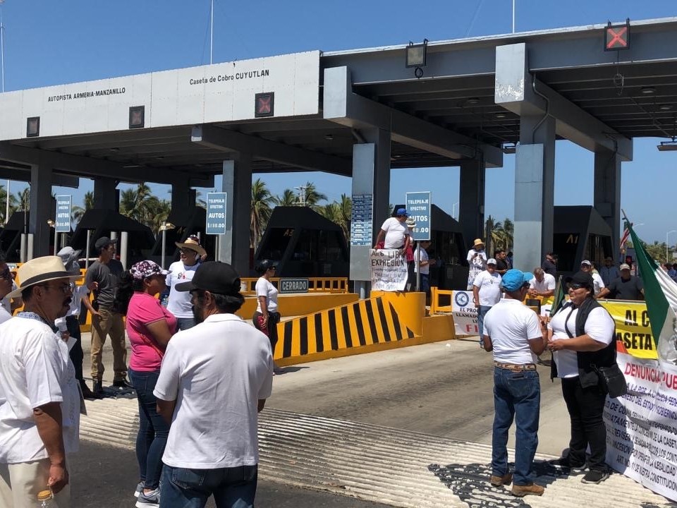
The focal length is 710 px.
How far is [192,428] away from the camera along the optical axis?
128 inches

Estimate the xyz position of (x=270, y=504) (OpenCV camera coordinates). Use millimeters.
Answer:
(-516, 1901, 5414)

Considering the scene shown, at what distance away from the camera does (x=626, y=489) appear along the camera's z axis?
5.78 meters

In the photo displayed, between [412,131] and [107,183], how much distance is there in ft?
66.4

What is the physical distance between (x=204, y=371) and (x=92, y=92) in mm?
24526

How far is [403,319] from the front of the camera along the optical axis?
15109mm

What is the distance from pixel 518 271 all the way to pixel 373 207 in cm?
1591

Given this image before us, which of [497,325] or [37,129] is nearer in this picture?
[497,325]

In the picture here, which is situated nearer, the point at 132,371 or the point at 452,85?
the point at 132,371

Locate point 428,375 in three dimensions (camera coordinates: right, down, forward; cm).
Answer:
(143, 192, 1133)

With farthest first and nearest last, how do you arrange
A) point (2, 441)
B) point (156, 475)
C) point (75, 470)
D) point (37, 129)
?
point (37, 129) → point (75, 470) → point (156, 475) → point (2, 441)

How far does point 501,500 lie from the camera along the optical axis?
5484mm

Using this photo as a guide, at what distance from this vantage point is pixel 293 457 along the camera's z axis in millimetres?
6652

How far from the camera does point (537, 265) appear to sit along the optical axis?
19.2 m

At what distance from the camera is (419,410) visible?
28.6ft

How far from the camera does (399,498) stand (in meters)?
5.57

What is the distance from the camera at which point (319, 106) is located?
2102 centimetres

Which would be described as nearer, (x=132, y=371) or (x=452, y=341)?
(x=132, y=371)

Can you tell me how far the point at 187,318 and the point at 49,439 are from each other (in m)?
5.34

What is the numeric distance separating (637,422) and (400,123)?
1845 centimetres

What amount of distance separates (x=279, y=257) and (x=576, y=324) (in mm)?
23568

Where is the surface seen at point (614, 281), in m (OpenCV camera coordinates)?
(5.37, 0.54, 13.90)

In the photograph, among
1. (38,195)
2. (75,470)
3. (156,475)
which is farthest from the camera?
(38,195)
